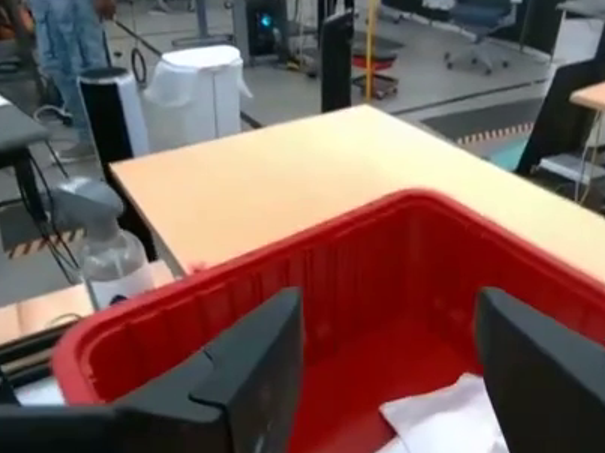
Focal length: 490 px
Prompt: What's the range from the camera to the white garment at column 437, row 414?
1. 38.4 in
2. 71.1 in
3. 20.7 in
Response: 3

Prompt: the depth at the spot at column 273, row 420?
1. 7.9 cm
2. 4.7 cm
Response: 1

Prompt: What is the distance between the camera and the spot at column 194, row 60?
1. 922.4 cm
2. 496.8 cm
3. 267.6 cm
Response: 3

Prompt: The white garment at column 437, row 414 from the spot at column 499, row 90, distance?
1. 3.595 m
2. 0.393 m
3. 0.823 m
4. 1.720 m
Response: 1

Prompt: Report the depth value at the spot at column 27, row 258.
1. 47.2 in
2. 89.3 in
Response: 2

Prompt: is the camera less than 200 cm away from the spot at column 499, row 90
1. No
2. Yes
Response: 1

